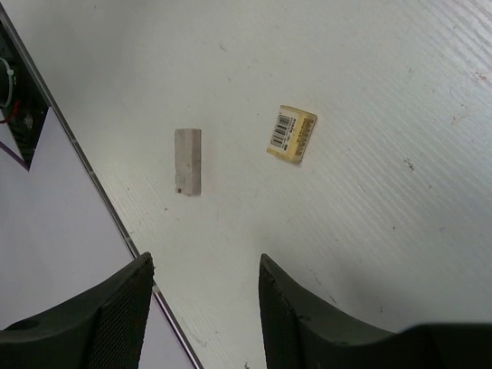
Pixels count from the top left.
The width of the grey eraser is 2.1 centimeters.
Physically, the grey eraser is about 5.4 centimeters in length.
